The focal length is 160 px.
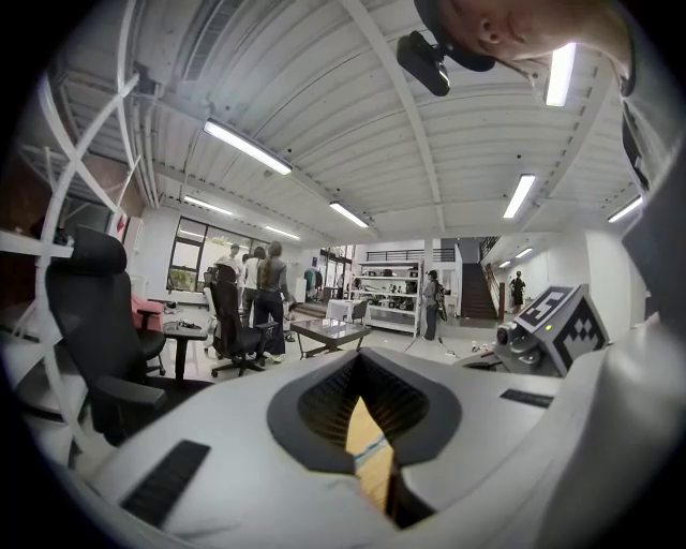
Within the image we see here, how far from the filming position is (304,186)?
7.748ft

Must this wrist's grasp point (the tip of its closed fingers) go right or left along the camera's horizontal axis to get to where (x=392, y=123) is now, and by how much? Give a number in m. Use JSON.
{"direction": "right", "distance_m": 0.423}

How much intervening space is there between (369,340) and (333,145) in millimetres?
3120

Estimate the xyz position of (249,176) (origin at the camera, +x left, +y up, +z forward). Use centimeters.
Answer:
(179.5, 166.1, 229.4)

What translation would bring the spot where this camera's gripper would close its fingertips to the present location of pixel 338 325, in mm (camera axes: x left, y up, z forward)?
(155, -500, 1502)

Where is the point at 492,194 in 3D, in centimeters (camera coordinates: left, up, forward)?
(-241.5, 133.5, 211.6)

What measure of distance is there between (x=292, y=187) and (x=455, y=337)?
4568 mm

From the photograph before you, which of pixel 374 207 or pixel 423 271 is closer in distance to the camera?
pixel 374 207

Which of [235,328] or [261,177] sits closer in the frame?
[235,328]

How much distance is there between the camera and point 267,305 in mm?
1792

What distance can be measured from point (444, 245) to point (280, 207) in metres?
4.59

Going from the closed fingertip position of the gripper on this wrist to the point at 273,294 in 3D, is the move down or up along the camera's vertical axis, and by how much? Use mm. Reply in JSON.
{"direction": "down", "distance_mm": 218}

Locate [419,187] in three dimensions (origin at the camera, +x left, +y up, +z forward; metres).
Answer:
(-1.122, 1.420, 2.421)

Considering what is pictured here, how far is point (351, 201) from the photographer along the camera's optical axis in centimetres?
311.2

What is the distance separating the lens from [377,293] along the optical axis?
3.81m

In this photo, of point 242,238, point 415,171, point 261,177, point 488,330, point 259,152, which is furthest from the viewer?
point 242,238

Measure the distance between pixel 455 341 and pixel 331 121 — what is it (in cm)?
416.8

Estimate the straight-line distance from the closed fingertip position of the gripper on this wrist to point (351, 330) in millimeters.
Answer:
1427

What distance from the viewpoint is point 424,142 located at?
1.38m

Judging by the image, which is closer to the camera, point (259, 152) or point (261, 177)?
point (259, 152)

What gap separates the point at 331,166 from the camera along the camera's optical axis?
215.2cm

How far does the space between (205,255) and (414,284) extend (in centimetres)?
539.9

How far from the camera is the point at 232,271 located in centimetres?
115.2

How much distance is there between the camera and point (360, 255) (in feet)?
15.81

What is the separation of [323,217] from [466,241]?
14.247ft

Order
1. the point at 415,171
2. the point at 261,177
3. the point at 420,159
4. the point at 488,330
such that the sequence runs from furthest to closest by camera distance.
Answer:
the point at 488,330
the point at 261,177
the point at 415,171
the point at 420,159

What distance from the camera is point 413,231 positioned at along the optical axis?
4.03 metres
